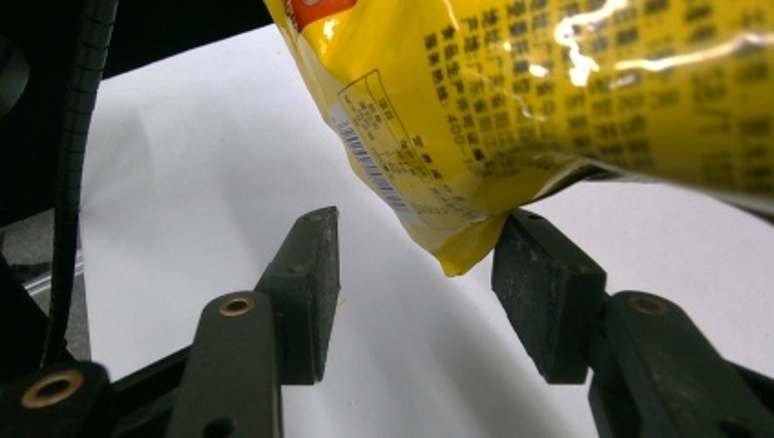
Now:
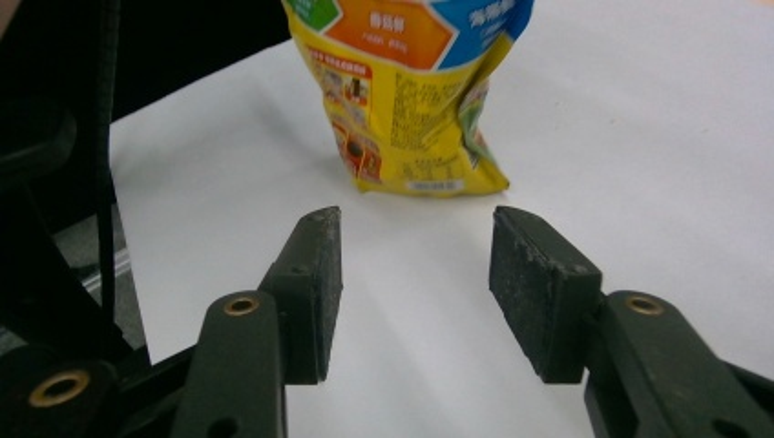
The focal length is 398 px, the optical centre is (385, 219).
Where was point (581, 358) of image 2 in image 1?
on the gripper
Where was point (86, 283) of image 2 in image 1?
[31, 285]
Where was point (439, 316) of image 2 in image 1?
[517, 347]
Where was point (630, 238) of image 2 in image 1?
[762, 256]
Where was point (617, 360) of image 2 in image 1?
on the gripper
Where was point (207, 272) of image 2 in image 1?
[188, 270]
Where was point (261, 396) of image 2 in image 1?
on the gripper
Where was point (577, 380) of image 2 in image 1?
on the gripper
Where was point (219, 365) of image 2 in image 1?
on the gripper
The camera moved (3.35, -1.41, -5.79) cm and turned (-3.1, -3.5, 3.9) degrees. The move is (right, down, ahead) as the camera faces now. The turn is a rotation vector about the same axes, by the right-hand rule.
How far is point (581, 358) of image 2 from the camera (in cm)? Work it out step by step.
Same point in image 1: it moves with the camera, so can't triangulate
Depth by eye ≈ 7.8 cm
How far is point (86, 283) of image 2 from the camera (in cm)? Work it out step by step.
Same point in image 1: (31, 285)
Lens distortion: small
Without the rotation = (31, 285) rotated by (3.1, 3.5, -3.9) degrees = (79, 282)
Disparity in x = 79 - 86 = -7 px, too small to triangulate
Depth by eye ≈ 109.9 cm
